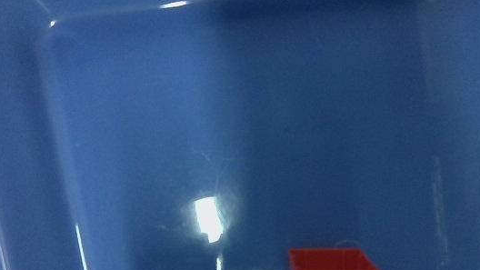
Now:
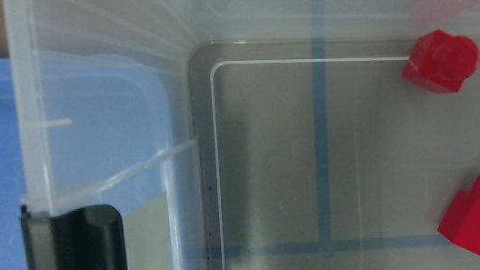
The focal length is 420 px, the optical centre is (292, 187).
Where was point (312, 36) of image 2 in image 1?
out of view
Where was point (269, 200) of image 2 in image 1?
out of view
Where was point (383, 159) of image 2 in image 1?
out of view
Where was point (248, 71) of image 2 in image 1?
out of view
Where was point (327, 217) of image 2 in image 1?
out of view
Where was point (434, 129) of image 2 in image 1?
out of view
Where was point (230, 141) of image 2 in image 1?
out of view
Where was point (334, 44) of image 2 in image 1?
out of view
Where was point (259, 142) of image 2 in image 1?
out of view
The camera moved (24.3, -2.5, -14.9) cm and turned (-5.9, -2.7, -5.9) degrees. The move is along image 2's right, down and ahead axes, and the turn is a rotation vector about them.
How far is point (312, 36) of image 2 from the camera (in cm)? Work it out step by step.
In image 1: out of view, so can't triangulate
Depth by eye ~ 29.2 cm
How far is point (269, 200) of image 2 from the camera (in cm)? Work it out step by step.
In image 1: out of view, so can't triangulate
Depth by eye ~ 31.7 cm
